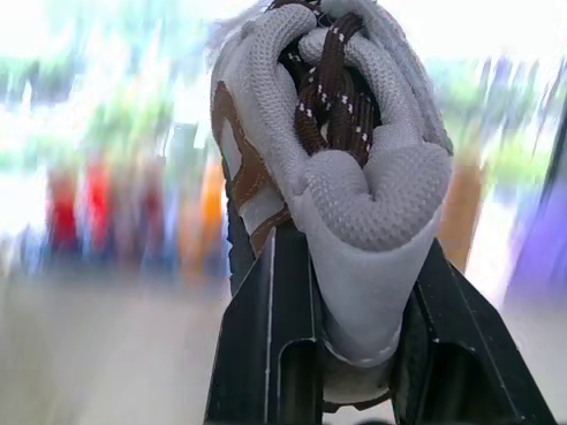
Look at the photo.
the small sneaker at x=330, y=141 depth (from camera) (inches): 3
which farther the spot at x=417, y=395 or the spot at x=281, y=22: spot at x=281, y=22
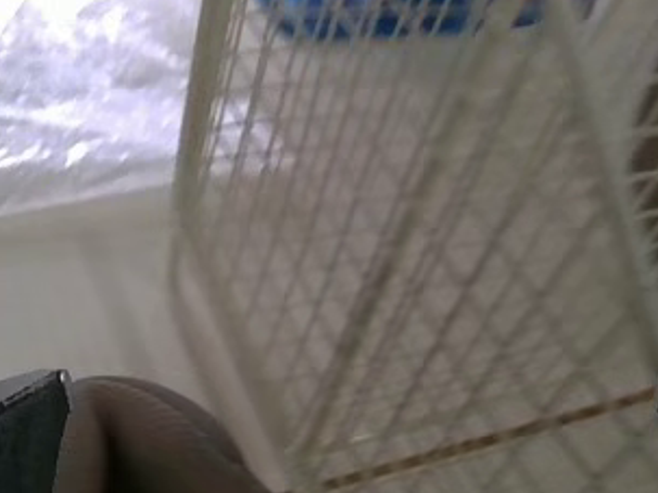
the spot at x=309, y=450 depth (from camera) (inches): 9
